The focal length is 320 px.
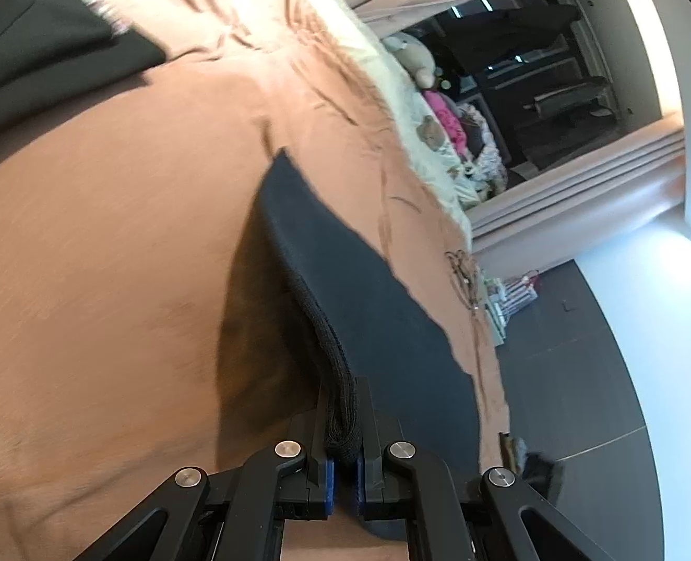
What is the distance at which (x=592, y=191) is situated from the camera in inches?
58.94

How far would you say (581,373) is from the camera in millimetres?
1465

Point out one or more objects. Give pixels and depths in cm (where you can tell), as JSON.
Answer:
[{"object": "black garment", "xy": [26, 61]}, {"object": "tan bedspread", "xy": [77, 280], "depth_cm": 11.8}, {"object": "dark grey floor", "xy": [625, 384]}]

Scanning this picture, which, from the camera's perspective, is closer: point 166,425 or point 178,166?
point 166,425

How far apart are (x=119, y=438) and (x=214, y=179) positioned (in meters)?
0.205

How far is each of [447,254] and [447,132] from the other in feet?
3.385

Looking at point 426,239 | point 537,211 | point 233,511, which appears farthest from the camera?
point 537,211

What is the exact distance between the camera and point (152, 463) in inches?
4.46

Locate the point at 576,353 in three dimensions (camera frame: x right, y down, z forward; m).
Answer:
(1.420, 0.422, 1.565)

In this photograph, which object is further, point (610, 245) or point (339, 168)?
point (610, 245)

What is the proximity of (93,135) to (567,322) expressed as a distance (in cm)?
228.2

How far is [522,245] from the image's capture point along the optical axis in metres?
1.863

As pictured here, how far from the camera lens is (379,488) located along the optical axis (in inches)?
2.59

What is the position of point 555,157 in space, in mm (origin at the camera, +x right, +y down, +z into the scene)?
(1401, -850, 1708)

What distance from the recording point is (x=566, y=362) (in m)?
1.574

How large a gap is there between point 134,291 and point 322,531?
7.81 inches

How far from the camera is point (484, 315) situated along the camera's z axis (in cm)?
116.7

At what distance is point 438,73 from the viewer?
174.2 centimetres
